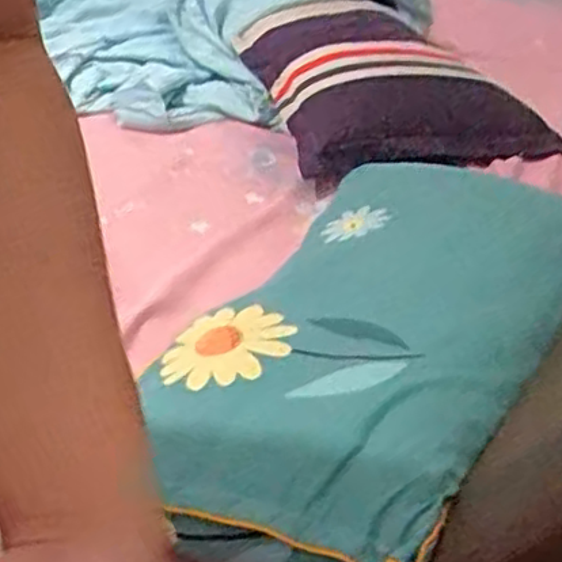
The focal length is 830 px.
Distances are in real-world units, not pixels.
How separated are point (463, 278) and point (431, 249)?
0.067 metres

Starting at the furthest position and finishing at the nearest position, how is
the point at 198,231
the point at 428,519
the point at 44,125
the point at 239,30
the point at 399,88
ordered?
the point at 239,30
the point at 399,88
the point at 198,231
the point at 428,519
the point at 44,125

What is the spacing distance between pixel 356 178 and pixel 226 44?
403 millimetres

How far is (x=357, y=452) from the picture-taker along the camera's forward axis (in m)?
0.630

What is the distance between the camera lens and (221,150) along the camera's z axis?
3.952ft

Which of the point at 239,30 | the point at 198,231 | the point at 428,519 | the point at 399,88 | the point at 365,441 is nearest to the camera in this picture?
the point at 428,519

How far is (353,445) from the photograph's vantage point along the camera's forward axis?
0.636 m

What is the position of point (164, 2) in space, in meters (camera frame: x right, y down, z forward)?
(-0.203, -0.488, 1.453)

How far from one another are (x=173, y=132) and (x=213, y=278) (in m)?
0.318

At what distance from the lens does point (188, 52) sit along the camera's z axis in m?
1.383

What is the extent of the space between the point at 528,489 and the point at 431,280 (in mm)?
264

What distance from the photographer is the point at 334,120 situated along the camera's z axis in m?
1.145

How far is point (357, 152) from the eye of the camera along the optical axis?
112.3 centimetres

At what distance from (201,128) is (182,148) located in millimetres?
49

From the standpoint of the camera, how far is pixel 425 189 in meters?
1.060

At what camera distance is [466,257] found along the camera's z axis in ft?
3.072

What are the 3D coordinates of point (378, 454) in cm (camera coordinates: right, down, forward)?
(7.3, 13.1, 62.3)

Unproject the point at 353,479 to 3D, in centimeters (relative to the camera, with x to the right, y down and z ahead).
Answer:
(5.3, 14.6, 60.3)

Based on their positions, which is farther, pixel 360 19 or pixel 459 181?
pixel 360 19

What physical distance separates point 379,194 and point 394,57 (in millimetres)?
305

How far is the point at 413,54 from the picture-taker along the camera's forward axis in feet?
4.080

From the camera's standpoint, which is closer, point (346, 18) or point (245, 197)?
point (245, 197)

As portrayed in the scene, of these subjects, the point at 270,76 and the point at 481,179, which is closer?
the point at 481,179
